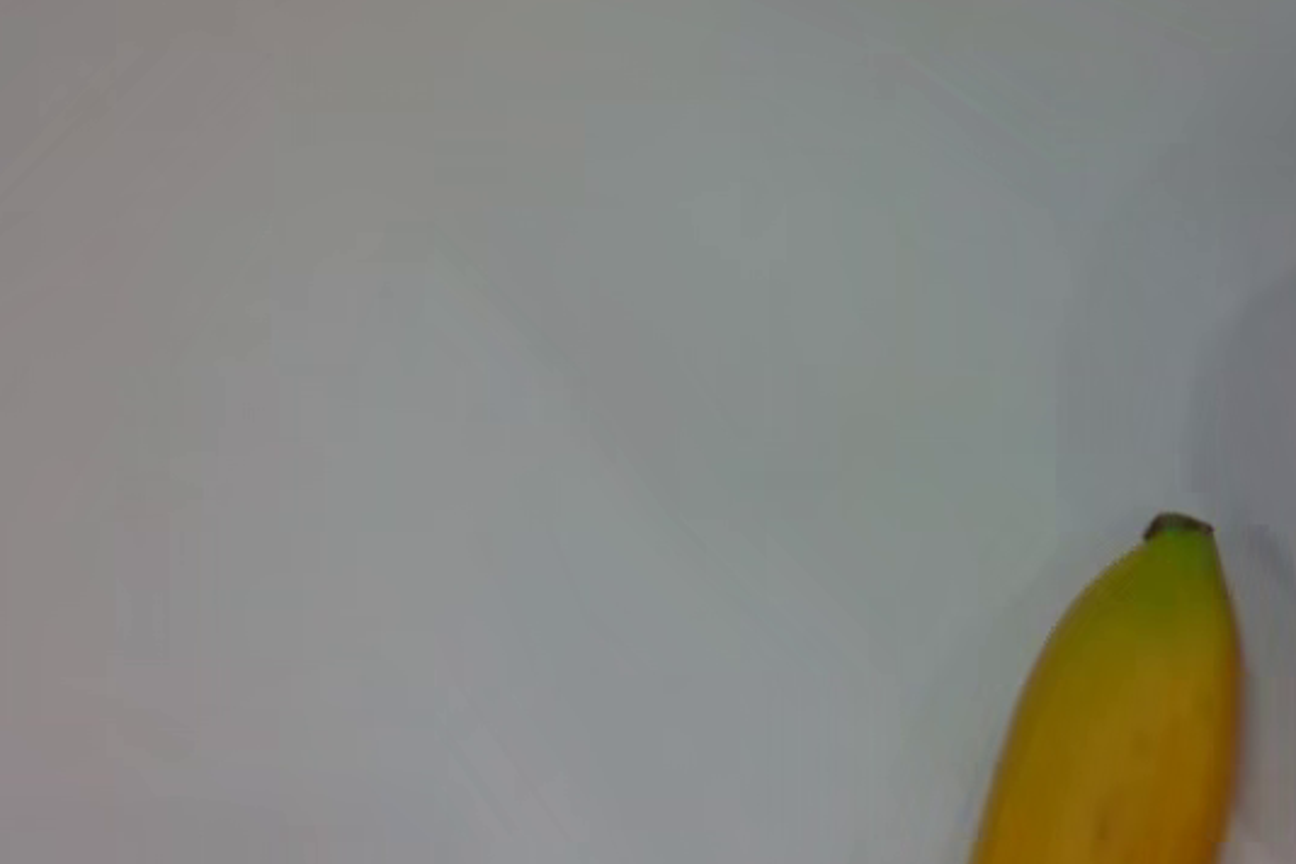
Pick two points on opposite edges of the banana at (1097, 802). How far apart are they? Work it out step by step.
Physical span ≈ 3.5 cm
Edge pixels: (993, 782), (1224, 827)
Apparent span = √((1224 - 993)² + (827 - 782)²) = 235 px
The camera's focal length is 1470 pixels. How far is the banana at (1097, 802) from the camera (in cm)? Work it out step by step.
Depth = focal length × physical span / apparent span = 1470 × 3.5 / 235 = 21.9 cm
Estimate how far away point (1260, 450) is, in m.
0.26
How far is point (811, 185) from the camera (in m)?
0.32
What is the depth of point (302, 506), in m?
0.34
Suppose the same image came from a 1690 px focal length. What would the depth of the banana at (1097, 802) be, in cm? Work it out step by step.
Depth = focal length × physical span / apparent span = 1690 × 3.5 / 235 = 25.2 cm
